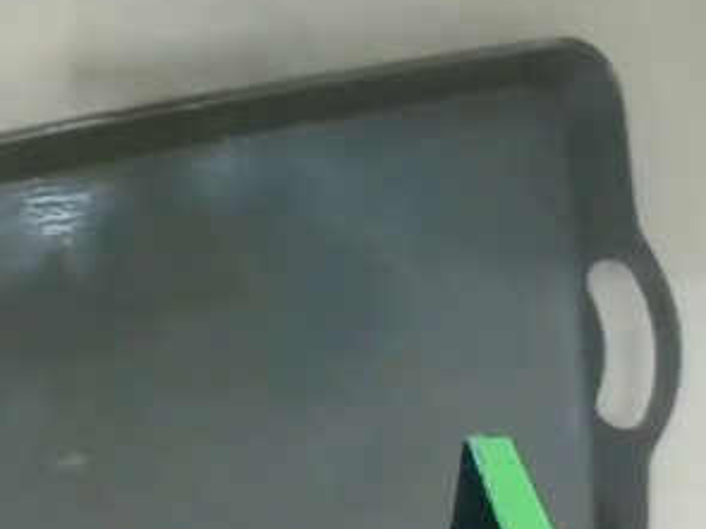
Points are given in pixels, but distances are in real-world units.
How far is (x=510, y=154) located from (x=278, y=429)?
6.03 inches

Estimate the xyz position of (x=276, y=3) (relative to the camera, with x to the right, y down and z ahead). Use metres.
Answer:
(-0.030, -0.103, 0.331)

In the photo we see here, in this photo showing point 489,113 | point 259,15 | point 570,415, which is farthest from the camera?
point 570,415

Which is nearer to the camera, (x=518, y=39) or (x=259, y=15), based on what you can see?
(x=259, y=15)

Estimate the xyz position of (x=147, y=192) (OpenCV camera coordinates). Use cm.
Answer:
(-7.9, -2.7, 32.7)

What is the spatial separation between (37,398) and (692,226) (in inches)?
12.34

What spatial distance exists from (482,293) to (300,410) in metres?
0.093

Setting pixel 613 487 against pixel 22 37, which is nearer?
pixel 22 37

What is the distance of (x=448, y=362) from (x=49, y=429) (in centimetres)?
17.2

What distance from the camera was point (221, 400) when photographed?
1.157 ft

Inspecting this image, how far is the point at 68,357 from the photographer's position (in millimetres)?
330

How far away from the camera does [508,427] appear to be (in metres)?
0.396

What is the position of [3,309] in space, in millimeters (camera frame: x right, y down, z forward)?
(-135, 19, 319)

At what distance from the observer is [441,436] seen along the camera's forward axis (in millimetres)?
387

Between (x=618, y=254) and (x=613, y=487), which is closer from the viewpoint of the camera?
(x=618, y=254)

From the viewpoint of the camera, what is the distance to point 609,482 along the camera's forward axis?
41.3 centimetres

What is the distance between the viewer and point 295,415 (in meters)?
0.363

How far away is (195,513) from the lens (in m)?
0.359

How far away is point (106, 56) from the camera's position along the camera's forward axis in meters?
0.315

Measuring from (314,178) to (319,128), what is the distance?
0.066 ft

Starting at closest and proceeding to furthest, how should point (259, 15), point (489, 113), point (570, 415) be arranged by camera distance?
point (259, 15) → point (489, 113) → point (570, 415)

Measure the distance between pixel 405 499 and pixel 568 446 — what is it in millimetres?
85

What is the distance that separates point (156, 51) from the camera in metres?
0.321
